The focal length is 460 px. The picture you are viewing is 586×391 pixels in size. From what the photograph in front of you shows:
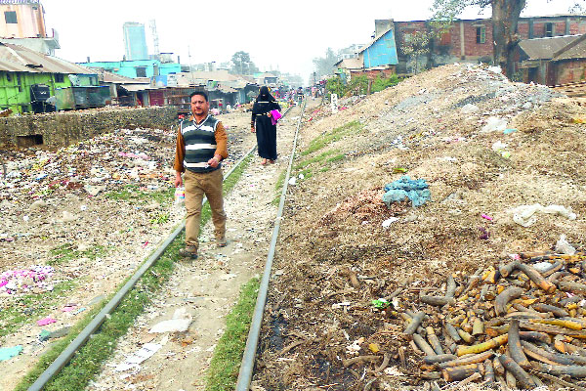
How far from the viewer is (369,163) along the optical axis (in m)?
10.3

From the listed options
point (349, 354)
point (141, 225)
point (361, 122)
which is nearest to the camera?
point (349, 354)

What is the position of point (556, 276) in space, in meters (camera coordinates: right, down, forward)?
(2.30, 0.70, 4.05)

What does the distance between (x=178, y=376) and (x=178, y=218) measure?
4.87m

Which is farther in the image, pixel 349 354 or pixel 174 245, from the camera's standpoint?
pixel 174 245

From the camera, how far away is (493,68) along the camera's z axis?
1864 centimetres

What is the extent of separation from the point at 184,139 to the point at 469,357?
4441mm

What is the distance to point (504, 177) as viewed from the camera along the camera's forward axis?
23.0 feet

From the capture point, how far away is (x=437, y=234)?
5645mm

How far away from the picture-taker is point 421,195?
22.0 ft

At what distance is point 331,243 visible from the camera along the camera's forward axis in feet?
20.2

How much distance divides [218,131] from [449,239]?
325 centimetres

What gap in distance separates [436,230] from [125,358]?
3786mm

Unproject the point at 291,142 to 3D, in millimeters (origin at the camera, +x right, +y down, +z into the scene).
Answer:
(-59, -2153, 18750)

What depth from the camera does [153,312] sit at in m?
5.05

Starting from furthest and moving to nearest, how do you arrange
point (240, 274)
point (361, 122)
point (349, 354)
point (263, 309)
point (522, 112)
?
point (361, 122) > point (522, 112) > point (240, 274) > point (263, 309) > point (349, 354)

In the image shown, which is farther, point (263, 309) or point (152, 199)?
point (152, 199)

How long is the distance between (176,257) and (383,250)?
2.85m

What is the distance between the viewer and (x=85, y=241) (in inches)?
288

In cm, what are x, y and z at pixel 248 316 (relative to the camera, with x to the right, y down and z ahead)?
(-45, 121, 467)

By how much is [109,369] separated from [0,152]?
13.5 meters

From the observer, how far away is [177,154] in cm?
637

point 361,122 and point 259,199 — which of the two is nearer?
point 259,199
